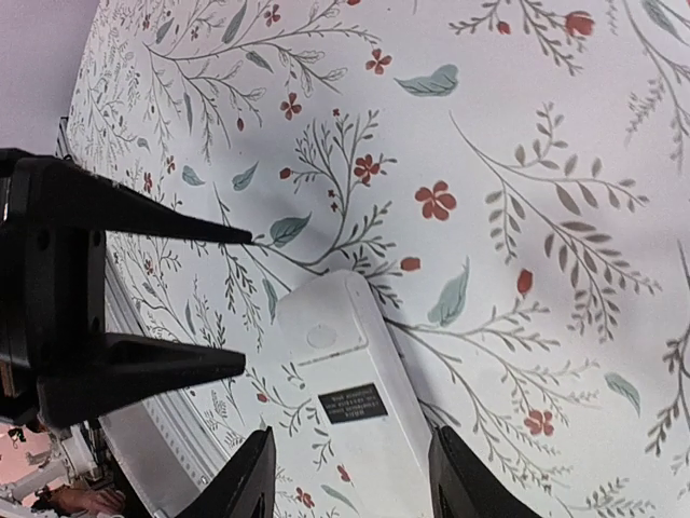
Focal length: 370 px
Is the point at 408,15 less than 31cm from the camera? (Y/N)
Y
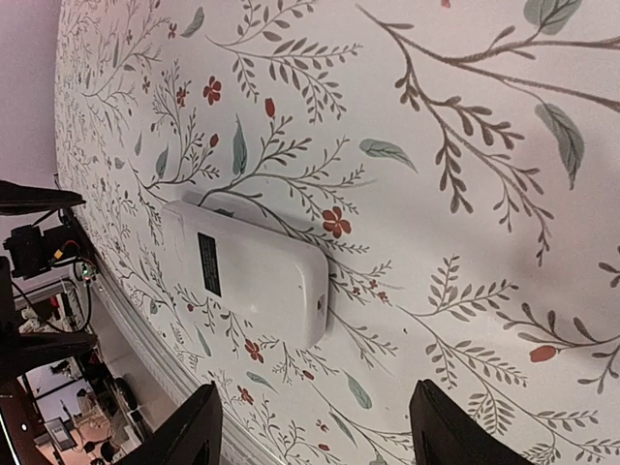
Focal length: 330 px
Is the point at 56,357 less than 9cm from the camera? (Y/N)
N
